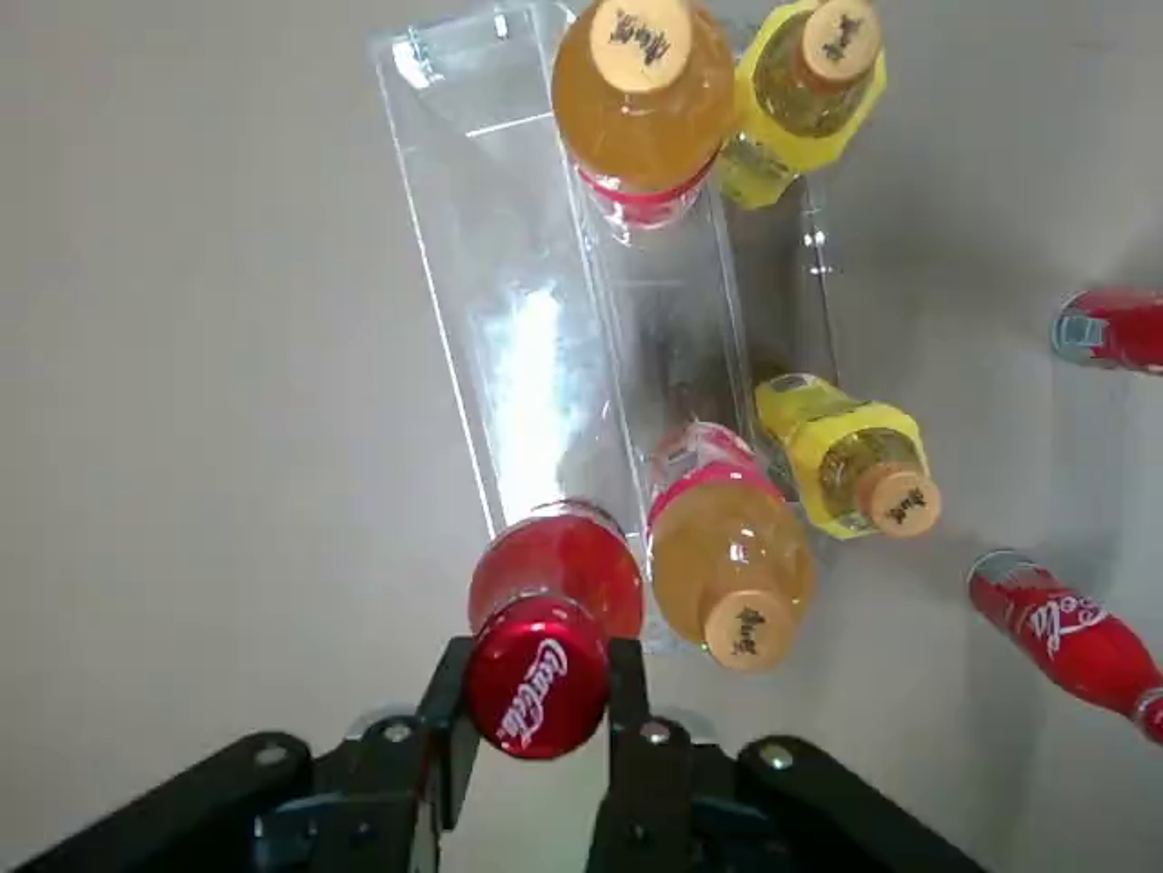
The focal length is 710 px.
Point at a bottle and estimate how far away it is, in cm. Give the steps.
Pixel: (854, 453)
Edges: (795, 482), (915, 422)
Span in the image = sqrt((915 - 795)**2 + (482 - 422)**2) = 134 px
Physical span ~ 6.2 cm
Distance from the camera = focal length * physical span / span in the image = 710 * 6.2 / 134 = 32.9 cm
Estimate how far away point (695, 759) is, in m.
0.11
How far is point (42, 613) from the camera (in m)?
0.59
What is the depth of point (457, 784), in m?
0.12
